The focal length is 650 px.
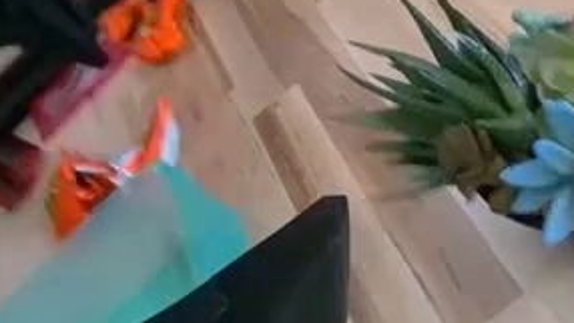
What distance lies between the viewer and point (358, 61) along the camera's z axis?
44.9 centimetres

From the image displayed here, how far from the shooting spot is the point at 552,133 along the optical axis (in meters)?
0.23

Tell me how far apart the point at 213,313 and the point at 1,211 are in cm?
62.8

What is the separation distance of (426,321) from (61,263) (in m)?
0.24

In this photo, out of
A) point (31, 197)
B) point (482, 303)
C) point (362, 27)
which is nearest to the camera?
point (482, 303)

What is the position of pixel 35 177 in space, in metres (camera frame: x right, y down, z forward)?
(-0.216, 0.012, 0.626)

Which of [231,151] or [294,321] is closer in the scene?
[294,321]

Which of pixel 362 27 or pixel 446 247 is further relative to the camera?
pixel 362 27

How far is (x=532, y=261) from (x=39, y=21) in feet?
1.08

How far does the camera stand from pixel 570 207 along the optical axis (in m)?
0.23

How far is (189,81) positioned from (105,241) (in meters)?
0.16

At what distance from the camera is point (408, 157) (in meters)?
0.29

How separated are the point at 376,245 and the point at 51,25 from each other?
247mm

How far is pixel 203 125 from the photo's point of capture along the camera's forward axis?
0.52 m

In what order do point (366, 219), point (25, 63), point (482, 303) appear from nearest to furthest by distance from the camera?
1. point (482, 303)
2. point (366, 219)
3. point (25, 63)

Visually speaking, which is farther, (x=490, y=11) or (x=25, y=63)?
(x=25, y=63)

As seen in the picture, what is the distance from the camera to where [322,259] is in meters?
0.08

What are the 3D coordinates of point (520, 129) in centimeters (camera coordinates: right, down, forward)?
(9.2, -1.2, 24.4)

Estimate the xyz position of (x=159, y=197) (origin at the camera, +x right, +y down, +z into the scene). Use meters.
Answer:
(-0.077, 0.022, 0.435)

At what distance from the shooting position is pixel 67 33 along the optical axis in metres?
0.45

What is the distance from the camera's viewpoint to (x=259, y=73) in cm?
50.6

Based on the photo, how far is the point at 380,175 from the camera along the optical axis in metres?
0.40
